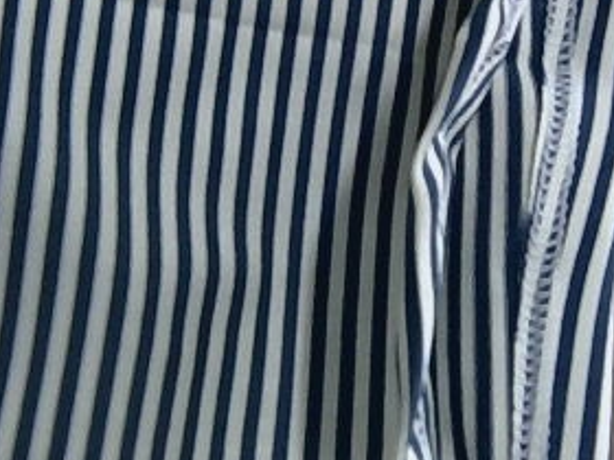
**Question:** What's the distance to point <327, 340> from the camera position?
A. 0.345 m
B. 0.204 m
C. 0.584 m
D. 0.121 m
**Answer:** B.

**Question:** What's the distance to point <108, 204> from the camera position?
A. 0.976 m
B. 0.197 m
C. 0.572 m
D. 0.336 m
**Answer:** B.

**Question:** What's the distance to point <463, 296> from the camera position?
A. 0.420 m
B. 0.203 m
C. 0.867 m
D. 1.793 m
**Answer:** B.

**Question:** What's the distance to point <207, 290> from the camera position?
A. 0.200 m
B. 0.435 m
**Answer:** A.

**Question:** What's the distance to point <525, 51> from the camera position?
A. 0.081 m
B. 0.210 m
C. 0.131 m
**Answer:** B.

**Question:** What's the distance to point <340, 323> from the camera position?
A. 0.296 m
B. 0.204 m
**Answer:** B.

